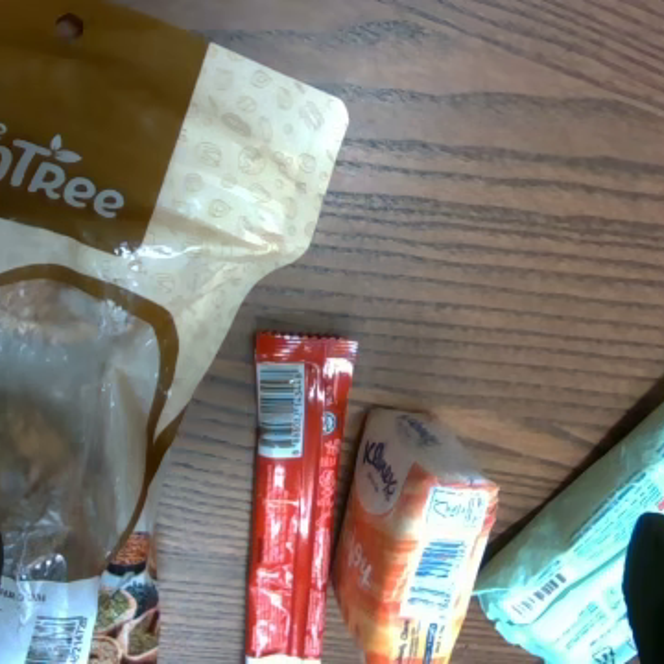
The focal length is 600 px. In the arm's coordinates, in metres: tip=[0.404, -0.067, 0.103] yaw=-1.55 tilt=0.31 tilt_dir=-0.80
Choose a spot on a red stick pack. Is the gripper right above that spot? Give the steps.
Red stick pack: pixel (301, 362)
Where the gripper would land: (226, 356)
Offset right in the image ≈ 0.023 m
Offset up in the image ≈ -0.001 m
Image right, in the arm's axes = (cos(yaw), sin(yaw)) = (cos(-1.55), sin(-1.55)) = (0.021, -1.000)
Image up, in the arm's axes = (-sin(yaw), cos(yaw)) = (1.000, 0.021)
Move = offset right · image right + offset up · image up = 0.023 · (0.021, -1.000) + (-0.001) · (1.000, 0.021) = (-0.001, -0.023) m
Goal = tip + move = (0.404, -0.067) + (-0.001, -0.023) = (0.403, -0.090) m
Distance to move = √((-0.001)² + (-0.023)²) = 0.023 m
Lined up (within 0.02 m)? 0.023 ≥ 0.02, so no
